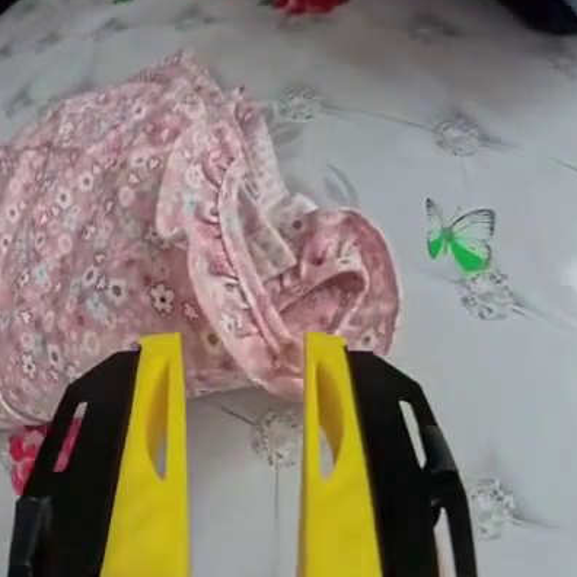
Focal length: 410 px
Measured in 3D, the distance from pixel [449, 423] to pixel [551, 376] is 62 millimetres.
Of pixel [496, 72] and pixel [159, 536], the more distant from the viewpoint is pixel [496, 72].
The estimated depth of pixel [551, 376] from the camera is 191 millimetres.
